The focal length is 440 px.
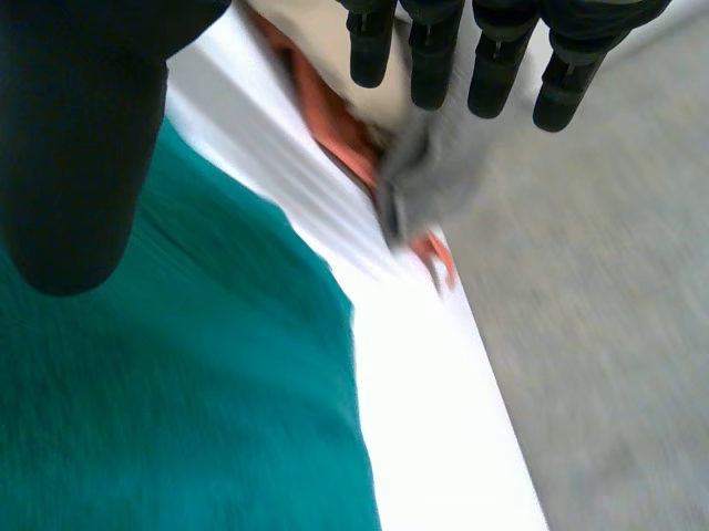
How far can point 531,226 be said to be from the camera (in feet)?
2.323

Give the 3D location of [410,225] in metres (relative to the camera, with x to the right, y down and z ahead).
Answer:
(0.061, -0.038, 0.450)

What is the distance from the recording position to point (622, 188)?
0.650 meters

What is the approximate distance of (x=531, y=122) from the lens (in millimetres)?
800

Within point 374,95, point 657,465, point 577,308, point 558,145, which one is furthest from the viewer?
point 558,145

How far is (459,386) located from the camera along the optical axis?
1.526 ft

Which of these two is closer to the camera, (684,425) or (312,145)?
(312,145)

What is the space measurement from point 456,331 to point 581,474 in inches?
8.84

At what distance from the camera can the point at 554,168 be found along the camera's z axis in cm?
73.0

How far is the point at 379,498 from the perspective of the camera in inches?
9.68

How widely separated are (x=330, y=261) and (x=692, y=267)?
0.502 metres

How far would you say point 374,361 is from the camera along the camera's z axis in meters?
0.321

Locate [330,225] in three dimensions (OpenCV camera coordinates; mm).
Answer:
(-17, -31, 368)

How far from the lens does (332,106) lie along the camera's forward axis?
426 millimetres

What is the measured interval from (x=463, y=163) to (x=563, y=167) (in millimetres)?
387

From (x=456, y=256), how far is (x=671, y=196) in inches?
12.56

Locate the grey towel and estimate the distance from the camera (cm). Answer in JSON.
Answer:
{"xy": [443, 166], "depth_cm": 41.7}

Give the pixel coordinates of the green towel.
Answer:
(187, 409)

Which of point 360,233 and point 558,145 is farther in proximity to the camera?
point 558,145
